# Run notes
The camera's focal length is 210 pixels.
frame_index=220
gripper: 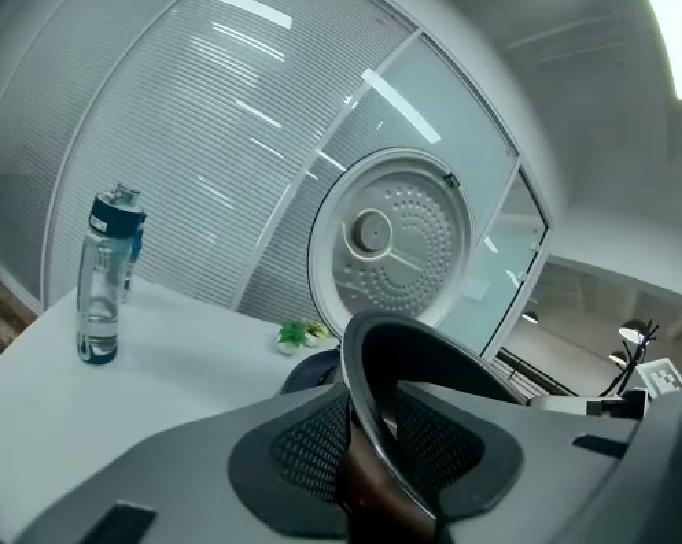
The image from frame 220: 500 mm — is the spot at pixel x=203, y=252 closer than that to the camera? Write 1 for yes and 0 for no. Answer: 0
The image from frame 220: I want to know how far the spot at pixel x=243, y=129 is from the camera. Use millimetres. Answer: 722 mm
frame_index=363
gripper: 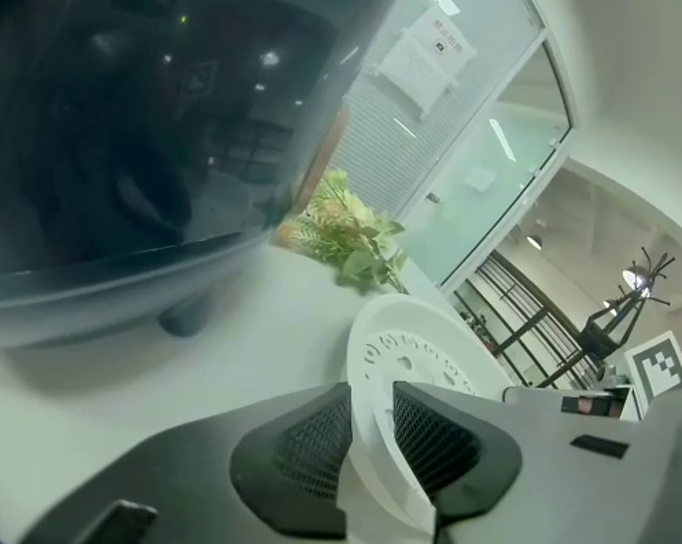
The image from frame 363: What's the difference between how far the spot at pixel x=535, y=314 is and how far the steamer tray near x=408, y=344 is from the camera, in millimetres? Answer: 1053 mm
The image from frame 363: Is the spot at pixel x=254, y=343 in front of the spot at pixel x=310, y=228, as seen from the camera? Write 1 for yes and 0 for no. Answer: 1
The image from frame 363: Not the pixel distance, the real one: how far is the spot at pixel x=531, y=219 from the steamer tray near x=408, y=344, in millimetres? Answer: 5709 mm
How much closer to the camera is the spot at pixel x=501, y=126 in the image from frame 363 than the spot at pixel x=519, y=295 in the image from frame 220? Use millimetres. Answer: 565 mm
